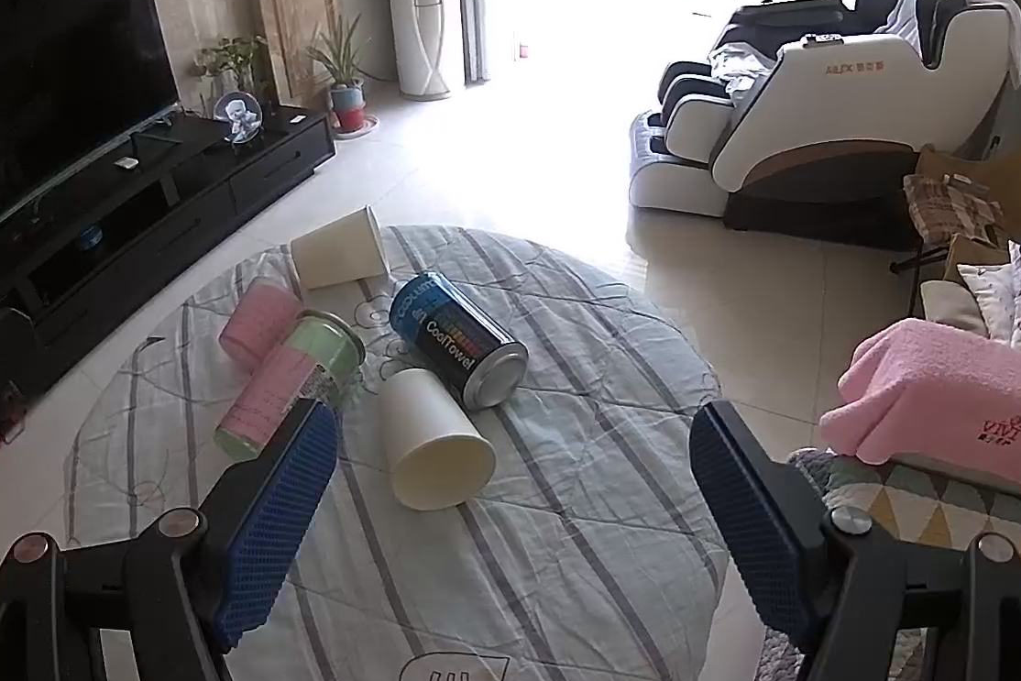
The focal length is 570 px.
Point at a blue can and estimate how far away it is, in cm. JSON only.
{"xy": [462, 345], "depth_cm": 41.7}
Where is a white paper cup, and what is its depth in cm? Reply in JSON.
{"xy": [441, 465], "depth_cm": 34.8}
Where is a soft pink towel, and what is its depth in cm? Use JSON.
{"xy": [960, 398], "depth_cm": 59.1}
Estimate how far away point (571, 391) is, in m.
0.449
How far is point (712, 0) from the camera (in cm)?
247.0
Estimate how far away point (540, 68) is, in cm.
311.3
